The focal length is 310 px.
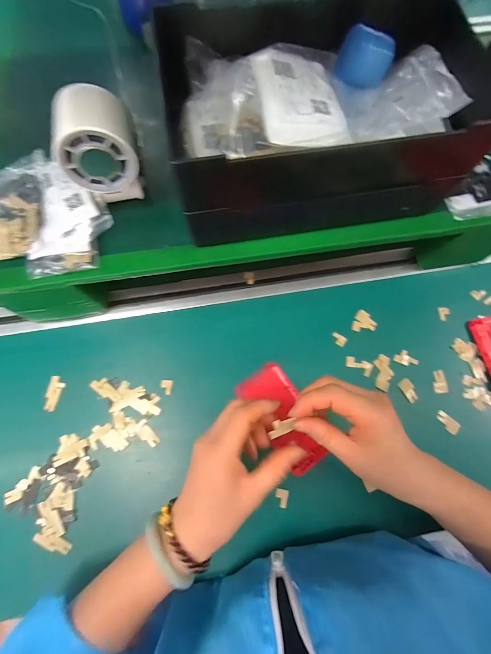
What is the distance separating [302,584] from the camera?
237 mm

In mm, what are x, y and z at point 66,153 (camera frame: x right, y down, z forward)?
(-142, -138, 247)

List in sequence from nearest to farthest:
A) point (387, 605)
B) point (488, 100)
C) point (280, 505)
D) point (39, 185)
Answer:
point (387, 605), point (39, 185), point (280, 505), point (488, 100)

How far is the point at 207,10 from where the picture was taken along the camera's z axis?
0.856 feet

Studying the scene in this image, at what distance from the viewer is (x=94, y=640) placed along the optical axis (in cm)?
23.5

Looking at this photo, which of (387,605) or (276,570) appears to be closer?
(387,605)

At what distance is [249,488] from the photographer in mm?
244

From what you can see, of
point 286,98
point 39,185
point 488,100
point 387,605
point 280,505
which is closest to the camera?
point 387,605

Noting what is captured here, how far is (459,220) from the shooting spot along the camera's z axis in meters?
0.321

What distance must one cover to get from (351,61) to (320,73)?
34mm

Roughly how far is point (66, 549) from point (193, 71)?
48.6 cm

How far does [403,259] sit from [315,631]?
0.410 meters

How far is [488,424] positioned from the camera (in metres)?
0.644

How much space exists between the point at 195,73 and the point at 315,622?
17.04 inches

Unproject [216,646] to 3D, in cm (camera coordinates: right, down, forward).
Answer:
(-2.0, 22.1, 21.5)

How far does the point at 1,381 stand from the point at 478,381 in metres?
1.417

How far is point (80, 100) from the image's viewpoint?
0.834 ft

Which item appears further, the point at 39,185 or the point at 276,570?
the point at 39,185

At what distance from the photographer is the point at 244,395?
14.57 inches

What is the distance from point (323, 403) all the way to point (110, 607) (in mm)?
236

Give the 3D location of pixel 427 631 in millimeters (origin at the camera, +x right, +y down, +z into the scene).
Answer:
(114, 191, 194)

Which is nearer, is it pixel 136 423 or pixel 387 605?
pixel 387 605

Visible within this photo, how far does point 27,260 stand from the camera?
30.1cm
